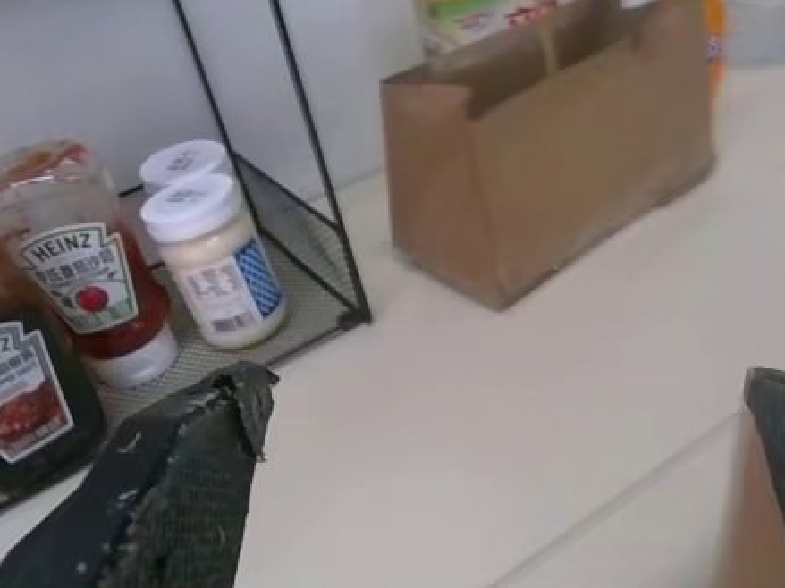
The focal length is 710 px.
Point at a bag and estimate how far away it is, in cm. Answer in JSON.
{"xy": [508, 183], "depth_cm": 39.7}
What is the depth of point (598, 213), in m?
0.46
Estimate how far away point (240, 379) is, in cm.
9.5
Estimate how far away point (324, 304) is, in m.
0.48
